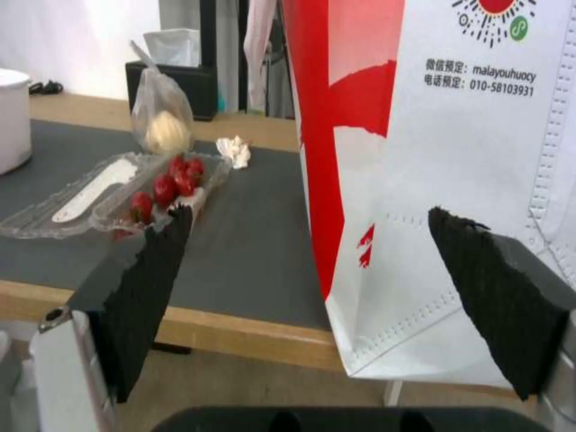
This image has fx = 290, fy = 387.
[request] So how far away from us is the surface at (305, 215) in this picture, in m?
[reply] The surface at (305, 215) sits about 0.410 meters away.
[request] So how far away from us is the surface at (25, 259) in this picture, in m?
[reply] The surface at (25, 259) sits about 0.289 meters away.
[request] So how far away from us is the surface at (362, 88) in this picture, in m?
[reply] The surface at (362, 88) sits about 0.175 meters away.
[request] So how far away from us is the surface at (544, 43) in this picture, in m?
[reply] The surface at (544, 43) sits about 0.151 meters away.
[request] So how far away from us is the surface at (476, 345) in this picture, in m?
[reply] The surface at (476, 345) sits about 0.206 meters away.
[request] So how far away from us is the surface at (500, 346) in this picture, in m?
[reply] The surface at (500, 346) sits about 0.086 meters away.
